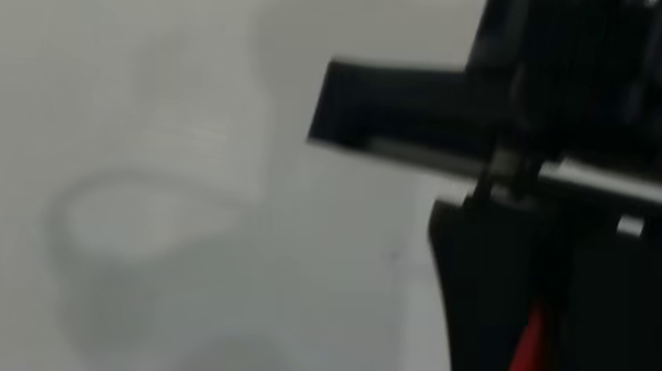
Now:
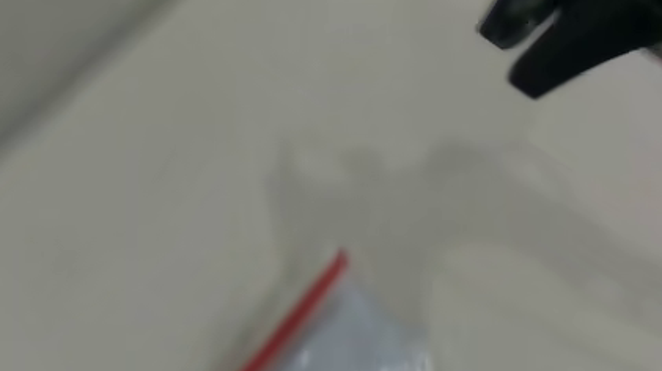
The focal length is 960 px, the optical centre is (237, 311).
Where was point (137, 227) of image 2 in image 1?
out of view
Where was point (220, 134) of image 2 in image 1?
out of view
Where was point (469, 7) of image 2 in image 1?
out of view
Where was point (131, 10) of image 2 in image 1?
out of view
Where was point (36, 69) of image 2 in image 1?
out of view
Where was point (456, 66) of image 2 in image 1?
out of view
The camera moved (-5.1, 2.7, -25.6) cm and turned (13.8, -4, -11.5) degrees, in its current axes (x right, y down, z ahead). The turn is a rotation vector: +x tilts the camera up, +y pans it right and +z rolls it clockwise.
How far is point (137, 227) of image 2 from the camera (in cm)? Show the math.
Same point in image 1: out of view, so can't triangulate
Estimated depth ≈ 62.5 cm
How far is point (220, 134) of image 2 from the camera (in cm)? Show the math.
Same point in image 1: out of view, so can't triangulate
Estimated depth ≈ 66.8 cm
